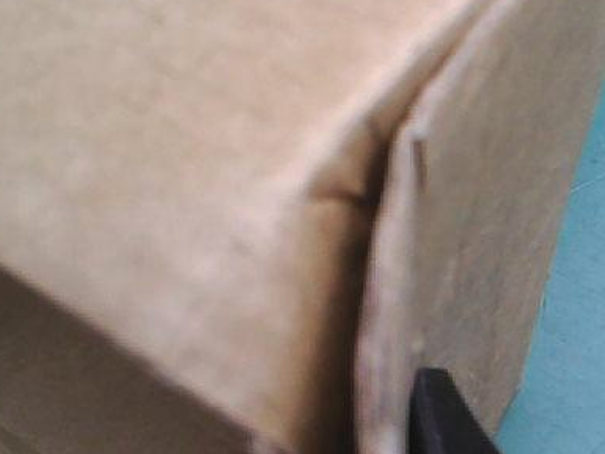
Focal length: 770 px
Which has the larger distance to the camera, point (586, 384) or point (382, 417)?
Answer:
point (586, 384)
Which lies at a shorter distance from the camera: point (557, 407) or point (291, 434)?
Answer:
point (291, 434)
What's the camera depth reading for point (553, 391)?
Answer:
approx. 23.3 cm
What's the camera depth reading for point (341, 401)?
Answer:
approx. 8.8 cm
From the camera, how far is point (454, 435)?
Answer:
approx. 9.4 cm
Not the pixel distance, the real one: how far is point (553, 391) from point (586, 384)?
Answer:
approx. 1.0 cm
